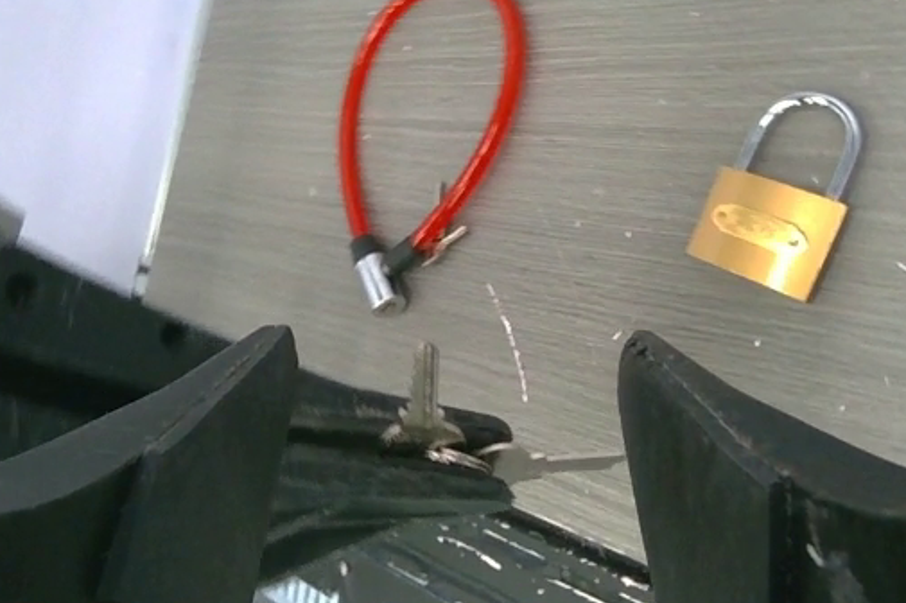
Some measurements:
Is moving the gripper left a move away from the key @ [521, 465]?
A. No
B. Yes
B

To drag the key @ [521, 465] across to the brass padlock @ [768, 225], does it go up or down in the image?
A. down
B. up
B

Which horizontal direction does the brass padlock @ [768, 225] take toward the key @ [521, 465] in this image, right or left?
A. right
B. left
B

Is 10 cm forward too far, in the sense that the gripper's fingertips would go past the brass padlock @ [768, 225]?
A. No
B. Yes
A

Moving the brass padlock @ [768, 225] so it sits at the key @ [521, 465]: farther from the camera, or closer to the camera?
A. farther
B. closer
B

